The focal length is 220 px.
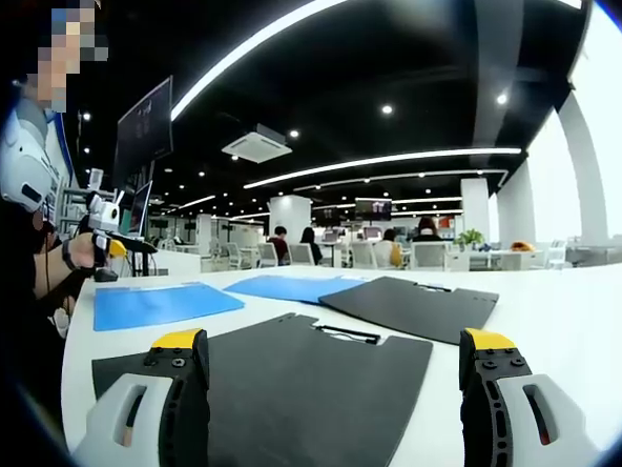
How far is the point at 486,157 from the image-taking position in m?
3.91

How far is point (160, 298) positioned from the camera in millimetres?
417

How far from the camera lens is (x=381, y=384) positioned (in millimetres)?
162

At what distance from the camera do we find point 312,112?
3.22m

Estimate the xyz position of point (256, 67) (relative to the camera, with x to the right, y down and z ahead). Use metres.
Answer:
(-0.732, -2.079, 2.173)

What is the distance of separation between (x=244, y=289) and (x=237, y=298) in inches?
3.14

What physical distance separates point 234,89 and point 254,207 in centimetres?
375.2

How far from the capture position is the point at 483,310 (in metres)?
0.29

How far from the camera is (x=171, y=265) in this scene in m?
2.14

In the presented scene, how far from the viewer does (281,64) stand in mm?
2154

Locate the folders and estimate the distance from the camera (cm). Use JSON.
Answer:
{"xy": [161, 302], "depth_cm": 39.0}

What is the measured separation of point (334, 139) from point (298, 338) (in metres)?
4.31

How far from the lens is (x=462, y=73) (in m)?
1.80

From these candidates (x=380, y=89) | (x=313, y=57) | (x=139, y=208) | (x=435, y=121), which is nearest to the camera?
(x=139, y=208)

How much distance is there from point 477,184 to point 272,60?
6072 mm

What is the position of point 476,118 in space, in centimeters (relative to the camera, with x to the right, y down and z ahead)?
(276.2, -199.7, 261.7)

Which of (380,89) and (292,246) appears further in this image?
(292,246)
